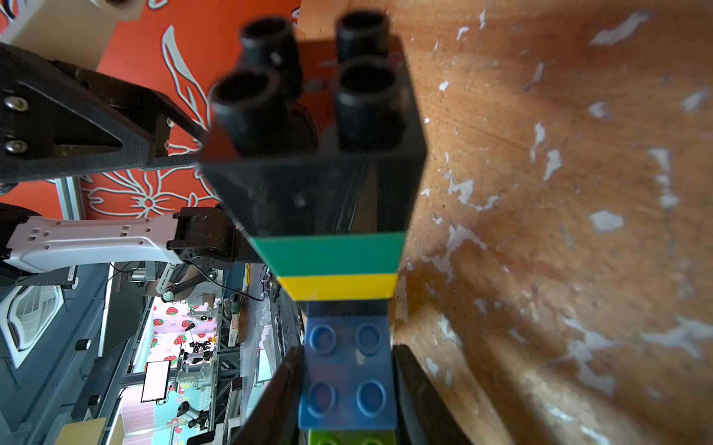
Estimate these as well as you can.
**Question:** what's the real distance pixel (621, 23) to pixel (439, 170)
(a) 6.9cm
(b) 3.9cm
(c) 12.2cm
**Answer:** a

**Question:** Which of pixel (234, 255) and pixel (644, 14) is at the front, depth-wise?
(a) pixel (234, 255)
(b) pixel (644, 14)
**Answer:** b

**Question:** I'm trying to tell which is farther from the camera, pixel (474, 58) or pixel (621, 23).
(a) pixel (474, 58)
(b) pixel (621, 23)
**Answer:** a

**Question:** If you measured from the camera, would pixel (538, 408) or pixel (439, 170) be closer?
(a) pixel (439, 170)
(b) pixel (538, 408)
**Answer:** b

**Question:** How far does the camera sit from pixel (452, 282)?
(a) 4.4cm
(b) 6.9cm
(c) 11.0cm
**Answer:** c

**Question:** I'd like to know the distance between pixel (538, 408) and pixel (644, 14).
(a) 5.6cm
(b) 3.0cm
(c) 10.8cm
**Answer:** c

